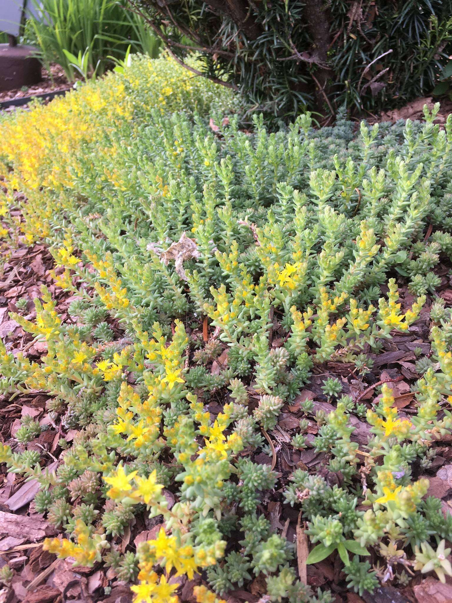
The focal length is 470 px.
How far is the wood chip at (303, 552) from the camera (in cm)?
23.3
